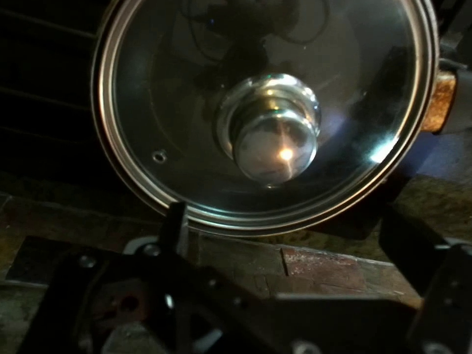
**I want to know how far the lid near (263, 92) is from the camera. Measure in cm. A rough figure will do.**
19 cm.

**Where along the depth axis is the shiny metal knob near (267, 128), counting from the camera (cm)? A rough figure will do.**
18 cm.

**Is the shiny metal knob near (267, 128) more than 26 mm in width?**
Yep.

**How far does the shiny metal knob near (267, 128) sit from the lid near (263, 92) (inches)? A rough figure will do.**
1 in.

